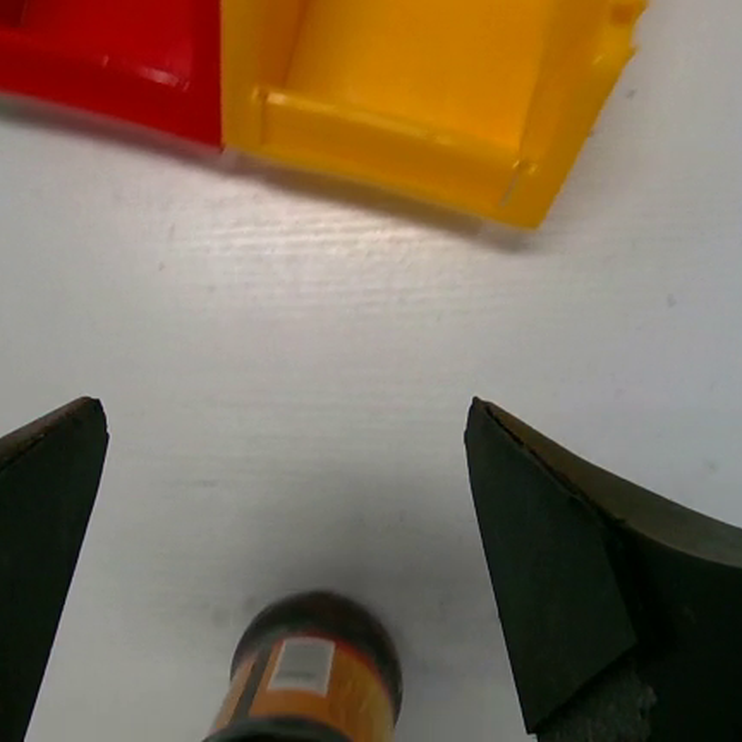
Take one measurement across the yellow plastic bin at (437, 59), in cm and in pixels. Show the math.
Real size ≈ 12.4 cm
Opposite edges: (222, 72), (619, 72)
Size in the image = 619 - 222 = 397 px
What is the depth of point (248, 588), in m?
0.279
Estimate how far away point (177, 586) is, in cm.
28.2
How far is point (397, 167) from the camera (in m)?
0.238
